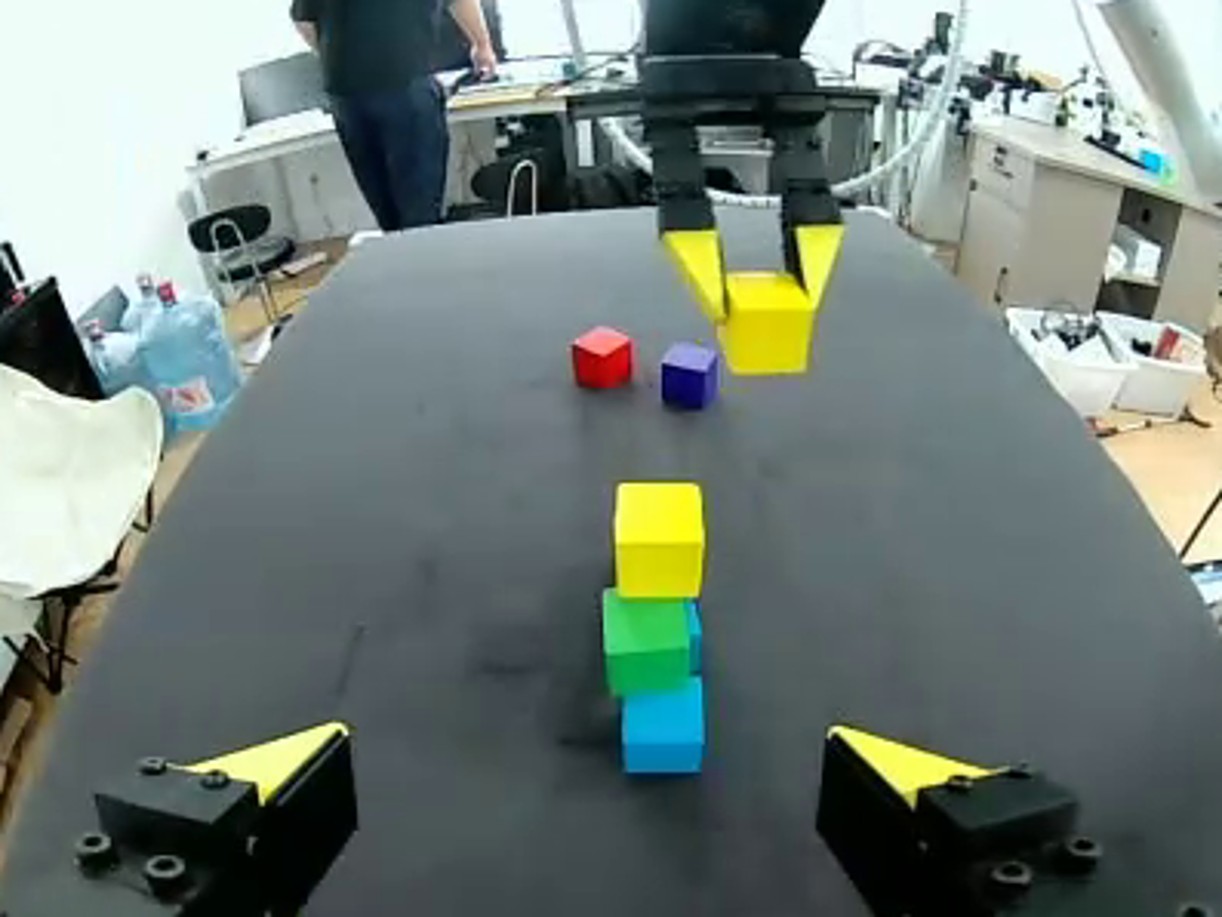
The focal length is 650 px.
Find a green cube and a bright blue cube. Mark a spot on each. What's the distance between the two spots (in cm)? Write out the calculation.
Green cube: at (647, 632), depth: about 23.0 cm
Bright blue cube: at (660, 718), depth: about 23.3 cm
Difference across the image: about 3.5 cm
Depth difference = 23.3 - 23.0 = 0.3 cm
Straight-line distance = sqrt(difference across the image^2 + depth difference^2) = sqrt(3.5^2 + 0.3^2) = 3.5 cm
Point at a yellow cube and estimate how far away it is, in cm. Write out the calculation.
Pixel: (660, 515)
Opposite edges: (658, 484), (658, 598)
Size in pixels = 598 - 484 = 114 px
True size: about 4.2 cm
Distance from the camera = focal length * true size / size in pixels = 650 * 4.2 / 114 = 23.9 cm
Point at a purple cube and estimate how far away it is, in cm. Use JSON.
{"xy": [687, 364], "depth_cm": 41.1}
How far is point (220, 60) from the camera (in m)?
2.352
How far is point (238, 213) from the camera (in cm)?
177.3
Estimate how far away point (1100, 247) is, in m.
1.490
